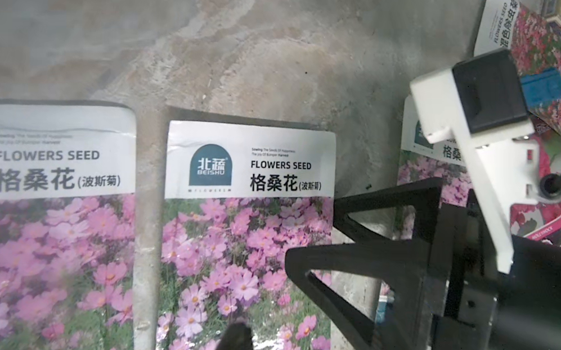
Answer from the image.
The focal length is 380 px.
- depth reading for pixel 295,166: 26 cm
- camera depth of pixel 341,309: 21 cm
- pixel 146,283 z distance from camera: 22 cm
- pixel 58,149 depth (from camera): 20 cm
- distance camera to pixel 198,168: 23 cm
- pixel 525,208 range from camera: 37 cm
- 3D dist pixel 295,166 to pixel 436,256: 11 cm
